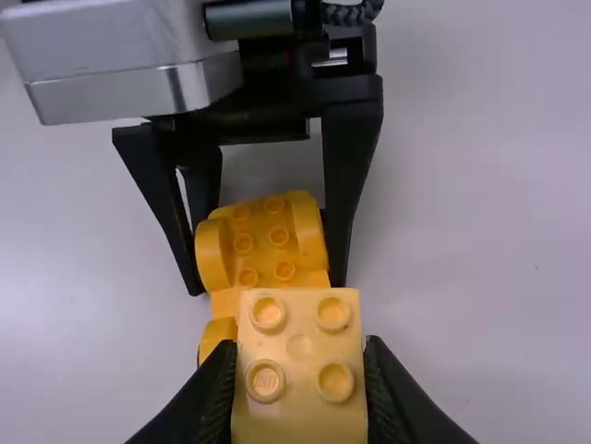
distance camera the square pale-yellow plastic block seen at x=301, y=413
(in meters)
0.083 m
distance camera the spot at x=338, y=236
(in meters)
0.144 m
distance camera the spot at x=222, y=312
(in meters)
0.147 m
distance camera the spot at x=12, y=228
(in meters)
0.219 m
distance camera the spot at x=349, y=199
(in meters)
0.134 m
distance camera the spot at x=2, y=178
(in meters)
0.240 m
